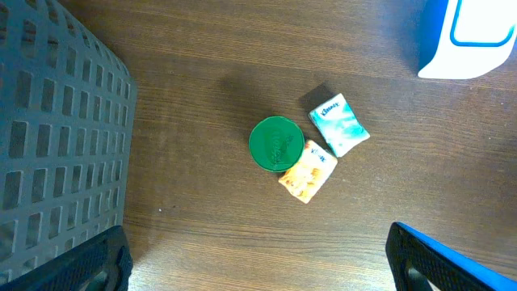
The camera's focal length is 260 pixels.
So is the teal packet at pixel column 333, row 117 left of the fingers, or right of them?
Right
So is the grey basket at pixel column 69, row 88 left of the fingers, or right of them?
Left
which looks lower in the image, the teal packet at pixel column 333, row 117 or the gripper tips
The gripper tips
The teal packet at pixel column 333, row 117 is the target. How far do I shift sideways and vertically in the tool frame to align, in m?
Right: 0.101 m / down: 0.051 m
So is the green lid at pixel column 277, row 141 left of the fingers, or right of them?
Right
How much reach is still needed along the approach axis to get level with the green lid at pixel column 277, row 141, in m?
0.210 m
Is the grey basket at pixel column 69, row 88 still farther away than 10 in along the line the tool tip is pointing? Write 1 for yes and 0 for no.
0
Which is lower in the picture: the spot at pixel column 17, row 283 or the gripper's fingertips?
The spot at pixel column 17, row 283
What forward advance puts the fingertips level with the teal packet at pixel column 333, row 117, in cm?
27.1 cm
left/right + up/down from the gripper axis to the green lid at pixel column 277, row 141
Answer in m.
Right: 0.021 m / down: 0.059 m
